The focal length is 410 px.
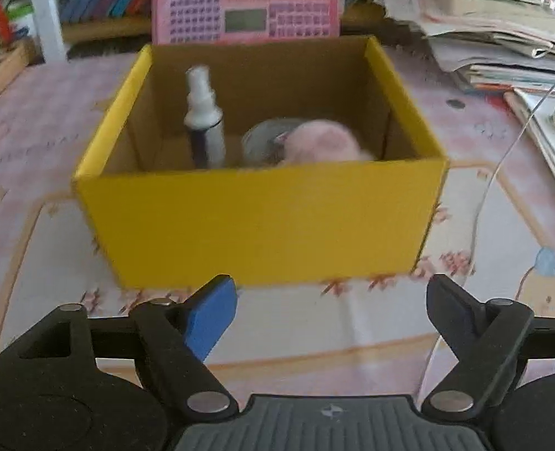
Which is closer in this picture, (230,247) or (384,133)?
(230,247)

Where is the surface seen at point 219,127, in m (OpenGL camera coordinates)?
(-0.054, 0.088, -0.367)

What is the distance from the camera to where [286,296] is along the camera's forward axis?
31.7 centimetres

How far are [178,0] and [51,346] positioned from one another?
0.671 meters

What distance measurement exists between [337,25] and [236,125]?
319 millimetres

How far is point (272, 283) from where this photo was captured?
12.66 inches

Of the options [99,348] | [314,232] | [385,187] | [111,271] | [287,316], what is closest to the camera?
[99,348]

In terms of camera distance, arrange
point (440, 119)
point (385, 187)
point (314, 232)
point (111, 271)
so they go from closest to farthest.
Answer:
point (385, 187) < point (314, 232) < point (111, 271) < point (440, 119)

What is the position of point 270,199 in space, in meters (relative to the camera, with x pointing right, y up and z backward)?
(-0.005, 0.016, -0.255)

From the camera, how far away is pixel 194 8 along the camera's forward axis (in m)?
0.612

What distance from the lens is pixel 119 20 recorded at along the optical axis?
67.8 centimetres

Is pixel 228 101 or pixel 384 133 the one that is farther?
pixel 228 101

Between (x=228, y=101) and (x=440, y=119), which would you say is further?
(x=440, y=119)

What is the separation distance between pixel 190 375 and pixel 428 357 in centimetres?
25.0

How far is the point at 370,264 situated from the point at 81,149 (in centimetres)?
36.5

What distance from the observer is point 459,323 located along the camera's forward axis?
0.330 feet

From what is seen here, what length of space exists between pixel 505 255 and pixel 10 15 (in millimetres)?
925

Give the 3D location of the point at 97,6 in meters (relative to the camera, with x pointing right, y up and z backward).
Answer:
(-0.365, 0.409, -0.669)

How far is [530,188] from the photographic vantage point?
0.395 meters

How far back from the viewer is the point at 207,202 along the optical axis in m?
0.254

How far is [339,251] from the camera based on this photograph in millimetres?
298

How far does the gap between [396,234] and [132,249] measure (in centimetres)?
19.0

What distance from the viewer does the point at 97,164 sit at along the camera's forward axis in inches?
10.53
